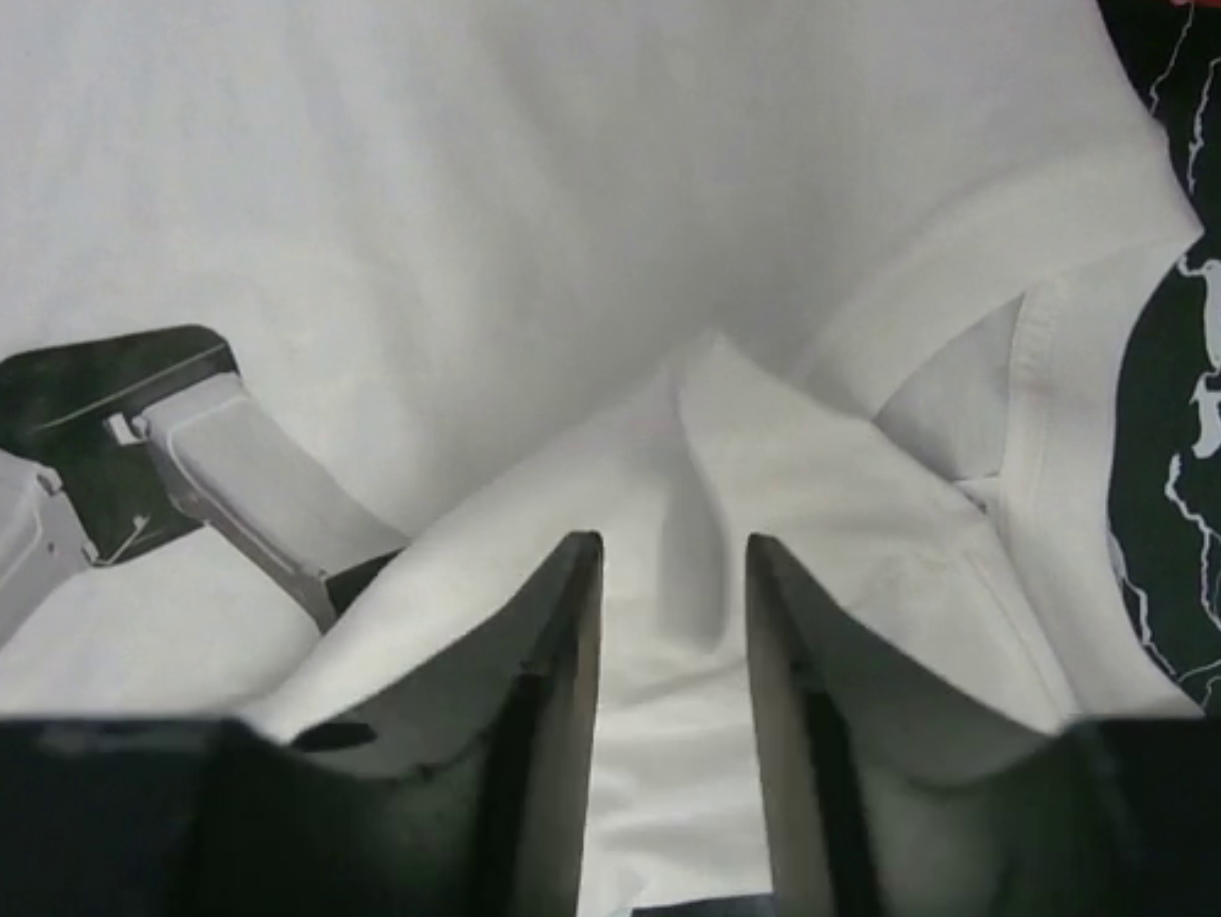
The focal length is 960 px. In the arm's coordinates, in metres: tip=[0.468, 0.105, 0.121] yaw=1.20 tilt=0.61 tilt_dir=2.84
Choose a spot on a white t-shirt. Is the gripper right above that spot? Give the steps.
White t-shirt: at (457, 118)
Where the gripper would land: (692, 409)
Offset right in the image ≈ -0.057 m
Offset up in the image ≈ 0.070 m
Image right, in the arm's axes = (cos(yaw), sin(yaw)) = (cos(1.20), sin(1.20)) = (0.362, 0.932)
Image up, in the arm's axes = (-sin(yaw), cos(yaw)) = (-0.932, 0.362)
Move = offset right × image right + offset up × image up = -0.057 × (0.362, 0.932) + 0.070 × (-0.932, 0.362) = (-0.086, -0.028) m
Target = tip + move = (0.468, 0.105) + (-0.086, -0.028) = (0.382, 0.077) m
Distance to move = √((-0.086)² + (-0.028)²) = 0.090 m
Lined up (within 0.02 m)? 0.090 ≥ 0.02, so no
